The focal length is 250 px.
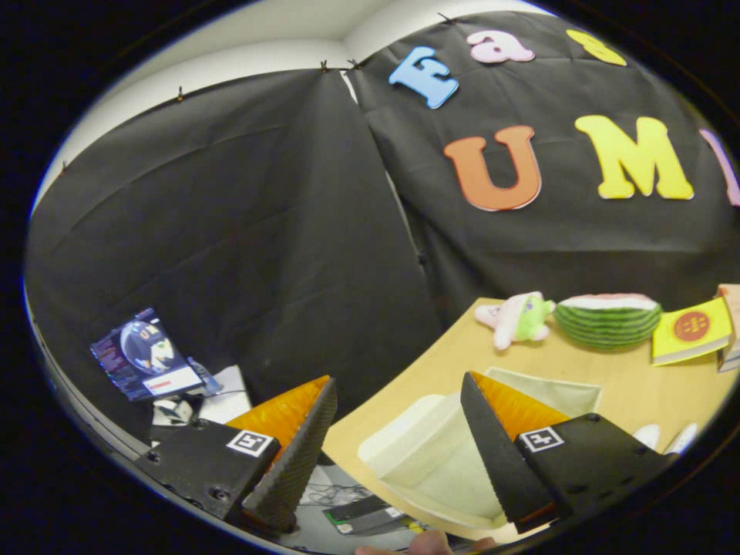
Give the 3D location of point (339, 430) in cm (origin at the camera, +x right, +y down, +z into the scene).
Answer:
(-8.7, 43.1, 49.8)

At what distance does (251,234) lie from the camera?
74.2 centimetres

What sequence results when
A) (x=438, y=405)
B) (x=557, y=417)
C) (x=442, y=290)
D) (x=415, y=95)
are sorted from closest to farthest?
(x=557, y=417)
(x=438, y=405)
(x=415, y=95)
(x=442, y=290)

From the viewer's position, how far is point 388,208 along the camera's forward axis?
0.879m

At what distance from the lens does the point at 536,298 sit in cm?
53.7

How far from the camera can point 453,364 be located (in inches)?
24.37

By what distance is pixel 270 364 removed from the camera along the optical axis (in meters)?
0.839

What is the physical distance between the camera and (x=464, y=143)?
662mm

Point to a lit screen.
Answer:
(146,354)

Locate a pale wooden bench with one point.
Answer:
(635, 385)

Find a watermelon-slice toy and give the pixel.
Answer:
(608,317)

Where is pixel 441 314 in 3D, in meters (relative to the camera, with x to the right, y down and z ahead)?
(0.312, 0.186, 1.056)

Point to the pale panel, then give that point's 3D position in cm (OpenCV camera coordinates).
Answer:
(550,389), at (25.8, 19.0, 25.3)

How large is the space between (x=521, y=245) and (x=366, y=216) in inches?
21.40

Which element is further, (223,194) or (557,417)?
(223,194)

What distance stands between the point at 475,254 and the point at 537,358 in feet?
1.565

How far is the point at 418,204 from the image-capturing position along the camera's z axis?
2.937 ft

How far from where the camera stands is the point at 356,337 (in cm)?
92.1

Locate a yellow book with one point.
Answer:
(693, 330)

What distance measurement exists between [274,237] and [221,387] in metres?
0.762

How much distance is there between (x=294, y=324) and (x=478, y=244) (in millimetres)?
725

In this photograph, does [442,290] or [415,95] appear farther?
[442,290]
